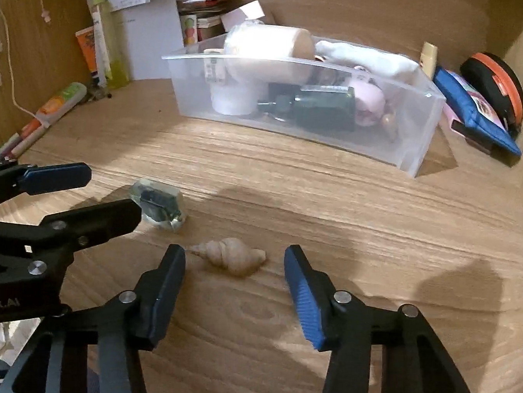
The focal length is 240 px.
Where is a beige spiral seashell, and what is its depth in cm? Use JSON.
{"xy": [229, 257], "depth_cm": 12.0}
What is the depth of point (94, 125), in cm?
27.2
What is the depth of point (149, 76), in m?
0.384
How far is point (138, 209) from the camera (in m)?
0.117
